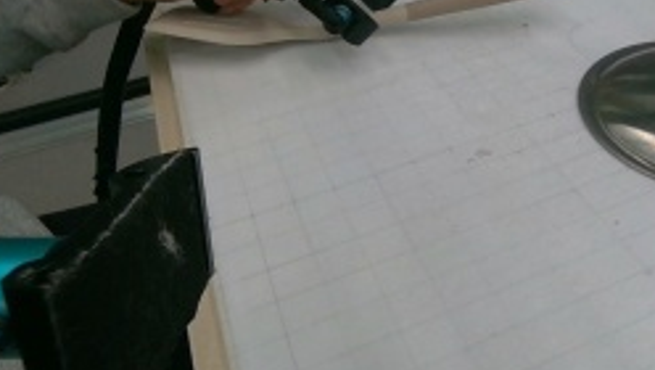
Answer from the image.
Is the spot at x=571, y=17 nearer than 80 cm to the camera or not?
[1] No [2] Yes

2

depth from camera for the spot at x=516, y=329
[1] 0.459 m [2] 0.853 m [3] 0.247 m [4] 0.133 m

3

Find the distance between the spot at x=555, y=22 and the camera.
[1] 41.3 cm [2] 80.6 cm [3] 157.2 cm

1

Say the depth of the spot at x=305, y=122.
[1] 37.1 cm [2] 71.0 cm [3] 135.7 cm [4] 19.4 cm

1

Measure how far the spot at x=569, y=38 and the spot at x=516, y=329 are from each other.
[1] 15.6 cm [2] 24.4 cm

2

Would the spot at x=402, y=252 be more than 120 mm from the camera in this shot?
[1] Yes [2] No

1

